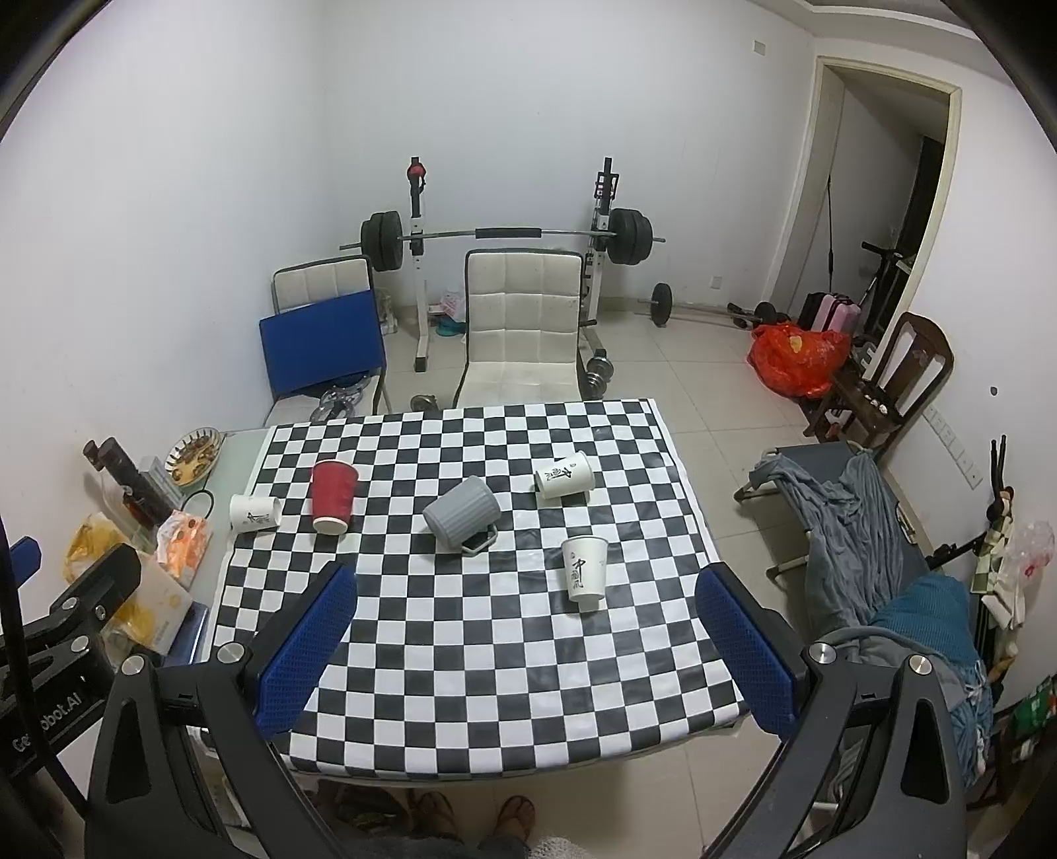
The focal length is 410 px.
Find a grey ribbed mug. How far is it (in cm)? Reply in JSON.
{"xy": [461, 513], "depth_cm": 61.8}
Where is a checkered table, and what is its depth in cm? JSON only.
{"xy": [496, 648], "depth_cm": 54.6}
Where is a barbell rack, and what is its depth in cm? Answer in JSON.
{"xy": [509, 233], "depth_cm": 188.8}
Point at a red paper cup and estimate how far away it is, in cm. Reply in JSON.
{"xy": [332, 487], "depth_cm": 64.2}
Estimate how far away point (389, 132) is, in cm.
161.0
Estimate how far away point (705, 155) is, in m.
1.893
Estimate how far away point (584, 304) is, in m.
2.338
